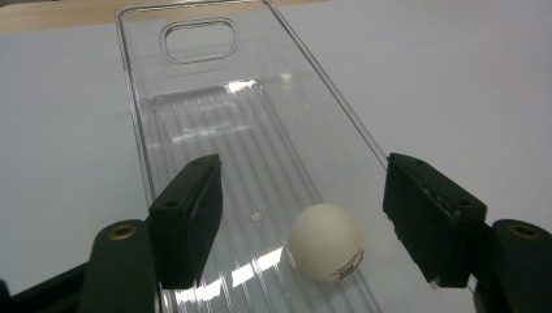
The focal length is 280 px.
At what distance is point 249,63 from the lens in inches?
10.56

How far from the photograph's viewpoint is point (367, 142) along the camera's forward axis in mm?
227

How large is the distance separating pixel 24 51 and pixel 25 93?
0.177 ft

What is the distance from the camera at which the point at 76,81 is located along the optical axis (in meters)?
0.23

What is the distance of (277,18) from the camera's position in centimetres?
18.8

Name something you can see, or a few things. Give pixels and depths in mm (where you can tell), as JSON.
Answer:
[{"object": "clear plastic bin", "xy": [136, 111]}, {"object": "white ping-pong ball", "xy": [326, 241], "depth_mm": 137}]

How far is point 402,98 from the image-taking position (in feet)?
0.87

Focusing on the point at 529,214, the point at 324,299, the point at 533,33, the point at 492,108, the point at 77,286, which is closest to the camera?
the point at 77,286

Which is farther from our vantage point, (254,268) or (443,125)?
(443,125)

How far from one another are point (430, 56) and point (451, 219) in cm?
30.4

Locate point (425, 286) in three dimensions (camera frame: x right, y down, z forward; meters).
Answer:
(0.090, 0.078, 0.170)

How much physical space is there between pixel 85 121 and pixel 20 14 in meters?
0.21

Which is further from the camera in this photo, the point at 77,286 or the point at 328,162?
the point at 328,162

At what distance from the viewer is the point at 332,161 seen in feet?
0.71

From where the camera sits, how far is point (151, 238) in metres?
0.07

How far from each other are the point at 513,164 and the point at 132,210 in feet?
0.97

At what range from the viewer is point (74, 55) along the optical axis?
9.77 inches

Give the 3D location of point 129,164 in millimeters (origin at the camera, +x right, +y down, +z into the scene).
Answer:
(-101, 6, 193)
